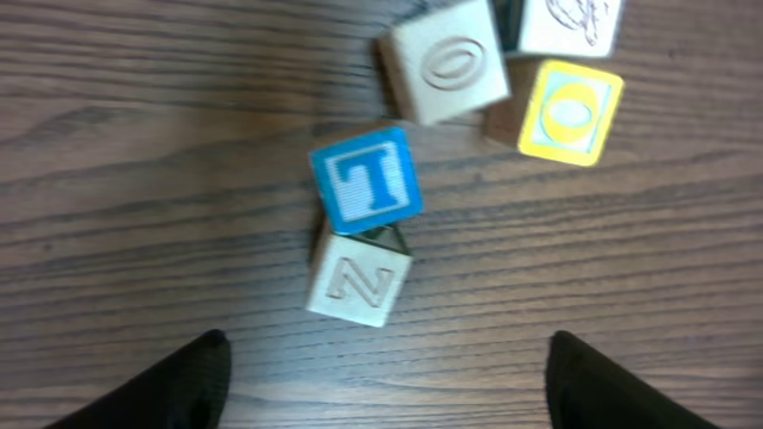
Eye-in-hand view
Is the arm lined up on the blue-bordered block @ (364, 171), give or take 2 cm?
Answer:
no
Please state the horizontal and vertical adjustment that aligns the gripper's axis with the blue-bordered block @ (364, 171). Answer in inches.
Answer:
The in-plane displacement from the gripper axis to the blue-bordered block @ (364, 171) amounts to 0.2 in to the left and 1.2 in up.
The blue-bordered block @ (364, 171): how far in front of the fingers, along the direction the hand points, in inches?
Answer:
The remaining forward travel before the fingers are even with the blue-bordered block @ (364, 171) is 1.7 in.
